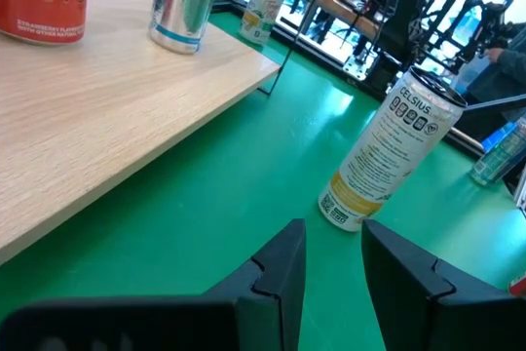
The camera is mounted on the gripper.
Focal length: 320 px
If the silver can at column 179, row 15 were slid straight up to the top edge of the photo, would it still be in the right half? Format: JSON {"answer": "no"}
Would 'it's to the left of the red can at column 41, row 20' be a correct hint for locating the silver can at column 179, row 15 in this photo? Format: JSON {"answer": "no"}
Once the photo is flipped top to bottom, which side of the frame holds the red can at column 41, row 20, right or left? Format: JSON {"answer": "left"}
